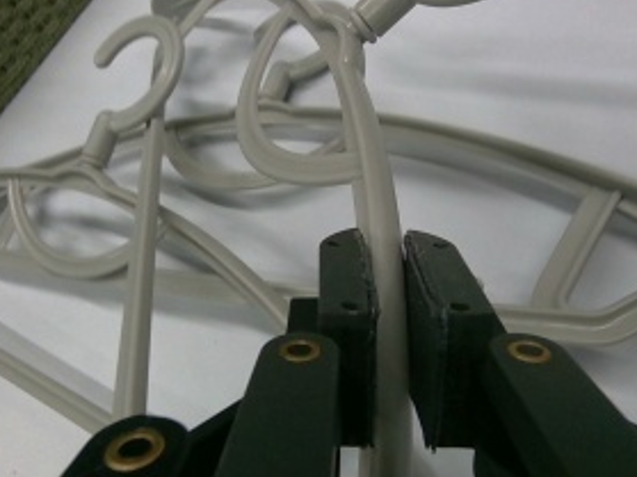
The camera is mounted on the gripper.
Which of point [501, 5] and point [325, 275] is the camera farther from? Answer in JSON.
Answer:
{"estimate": "point [501, 5]"}
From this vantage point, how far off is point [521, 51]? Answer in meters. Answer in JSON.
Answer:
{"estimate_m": 0.215}
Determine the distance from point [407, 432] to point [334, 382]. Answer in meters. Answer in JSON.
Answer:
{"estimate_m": 0.029}
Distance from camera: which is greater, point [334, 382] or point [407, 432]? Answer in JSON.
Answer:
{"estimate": "point [407, 432]"}
